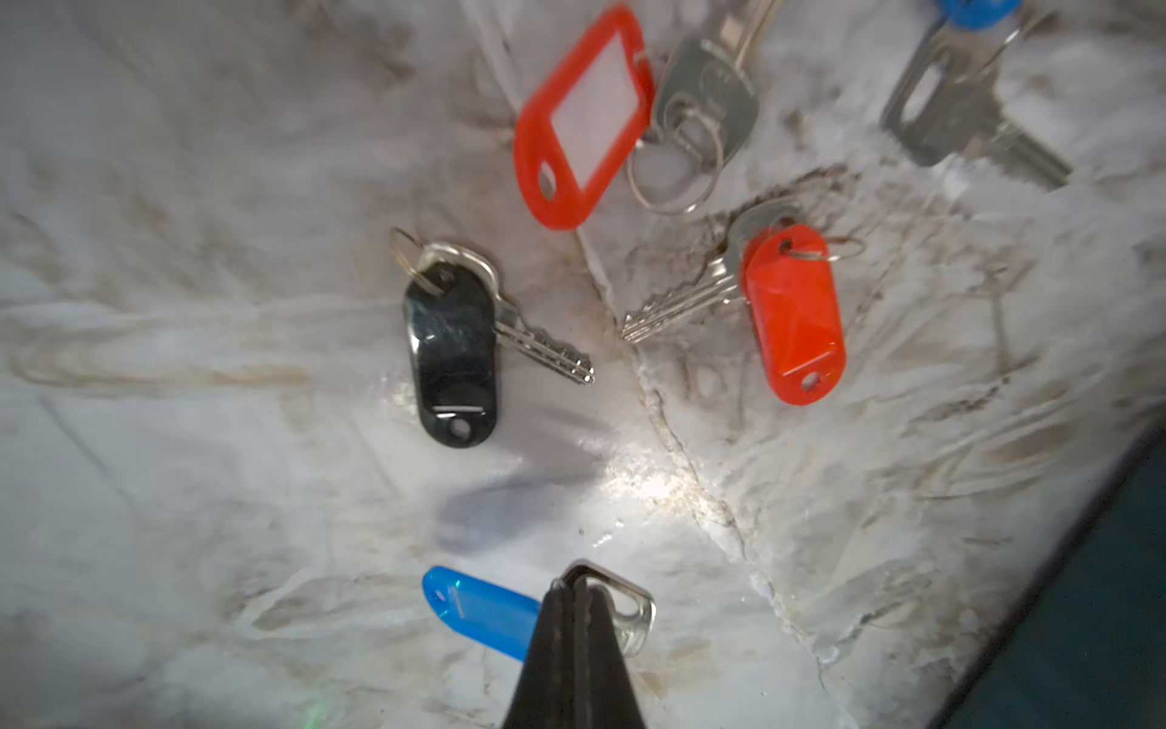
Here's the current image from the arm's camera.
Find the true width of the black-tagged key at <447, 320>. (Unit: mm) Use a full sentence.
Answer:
To fit around the black-tagged key at <447, 320>, the fingers should spread 22 millimeters.
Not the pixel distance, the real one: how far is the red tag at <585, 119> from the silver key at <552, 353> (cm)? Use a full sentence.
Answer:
The red tag at <585, 119> and the silver key at <552, 353> sit about 5.4 centimeters from each other.
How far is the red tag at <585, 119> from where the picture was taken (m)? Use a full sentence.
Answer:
The red tag at <585, 119> has a depth from the camera of 0.078 meters.
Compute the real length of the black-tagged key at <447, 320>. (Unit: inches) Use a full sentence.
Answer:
Along its longest axis, the black-tagged key at <447, 320> measures 1.9 inches.
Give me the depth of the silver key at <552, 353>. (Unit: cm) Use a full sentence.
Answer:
From the lens, the silver key at <552, 353> is about 11.4 centimeters away.
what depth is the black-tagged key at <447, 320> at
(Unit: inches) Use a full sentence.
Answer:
The black-tagged key at <447, 320> appears at a camera distance of 4.2 inches.
